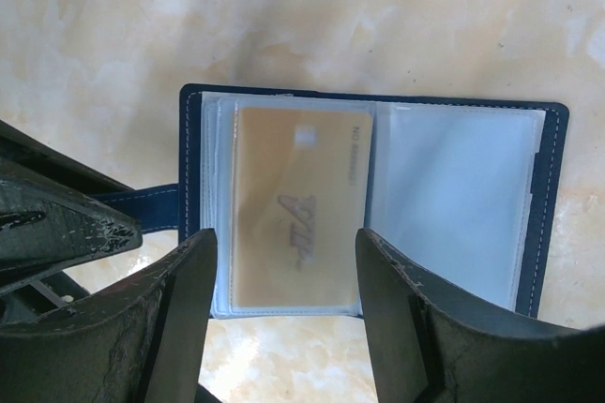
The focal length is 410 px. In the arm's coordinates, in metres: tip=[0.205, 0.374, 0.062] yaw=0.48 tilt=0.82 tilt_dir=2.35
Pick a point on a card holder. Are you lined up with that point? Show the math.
Card holder: at (452, 159)
Spot straight below the gripper: (302, 224)
Error right in the image ~ 0.059 m
Error up in the image ~ 0.028 m
Image right, in the arm's axes = (cos(yaw), sin(yaw)) = (cos(0.48), sin(0.48)) = (0.887, 0.462)
Image up, in the arm's axes = (-sin(yaw), cos(yaw)) = (-0.462, 0.887)
Move = error right * image right + error up * image up = 0.059 * (0.887, 0.462) + 0.028 * (-0.462, 0.887) = (0.039, 0.052) m
New position = tip + move = (0.205, 0.374) + (0.039, 0.052) = (0.244, 0.426) m
Length of the move = sqrt(0.039**2 + 0.052**2) = 0.065 m
Lined up (within 0.02 m)? 0.065 >= 0.02, so no
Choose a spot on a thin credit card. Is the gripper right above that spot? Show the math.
Thin credit card: at (303, 147)
Spot straight below the gripper: (302, 224)
Error right in the image ~ 0.000 m
Error up in the image ~ 0.033 m
Image right, in the arm's axes = (cos(yaw), sin(yaw)) = (cos(0.48), sin(0.48)) = (0.887, 0.462)
Image up, in the arm's axes = (-sin(yaw), cos(yaw)) = (-0.462, 0.887)
Move = error right * image right + error up * image up = 0.000 * (0.887, 0.462) + 0.033 * (-0.462, 0.887) = (-0.015, 0.029) m
New position = tip + move = (0.205, 0.374) + (-0.015, 0.029) = (0.190, 0.403) m
Length of the move = sqrt((-0.015)**2 + 0.029**2) = 0.033 m
Lined up (within 0.02 m)? 0.033 >= 0.02, so no
